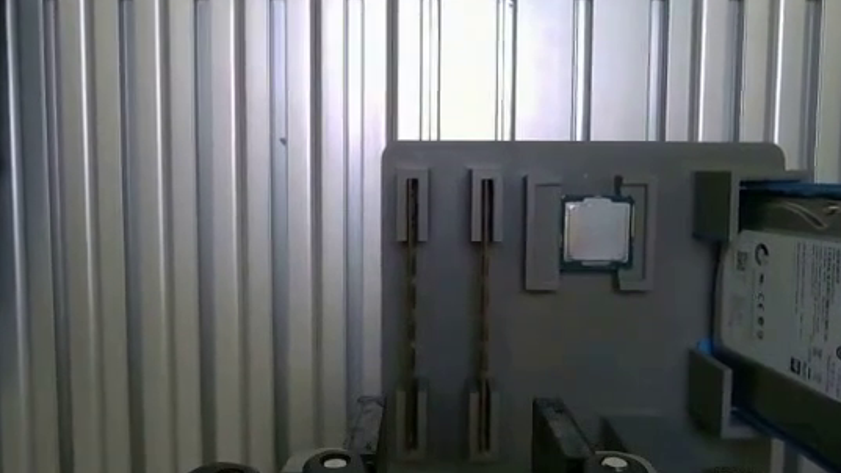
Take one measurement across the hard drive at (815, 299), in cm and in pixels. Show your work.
Physical size: about 10.5 cm
Edges: (815, 185), (815, 454)
Size in pixels = 454 - 185 = 269 px
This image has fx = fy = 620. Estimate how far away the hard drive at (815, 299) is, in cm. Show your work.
Distance = focal length * physical size / size in pixels = 620 * 10.5 / 269 = 24.2 cm
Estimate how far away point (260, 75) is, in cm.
32.2
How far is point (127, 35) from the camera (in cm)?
32.4
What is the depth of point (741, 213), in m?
0.288
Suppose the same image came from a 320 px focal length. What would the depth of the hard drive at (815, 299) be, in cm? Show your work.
Distance = focal length * physical size / size in pixels = 320 * 10.5 / 269 = 12.5 cm
